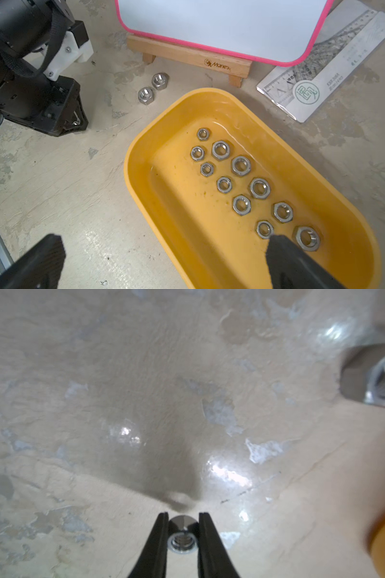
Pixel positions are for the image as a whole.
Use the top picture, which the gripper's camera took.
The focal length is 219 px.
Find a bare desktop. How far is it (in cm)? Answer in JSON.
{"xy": [77, 201], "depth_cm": 32.9}
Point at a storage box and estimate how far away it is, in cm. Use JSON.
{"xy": [134, 168], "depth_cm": 28.1}
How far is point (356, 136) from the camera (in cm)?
28.6
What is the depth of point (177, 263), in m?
0.216
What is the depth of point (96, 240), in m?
0.304
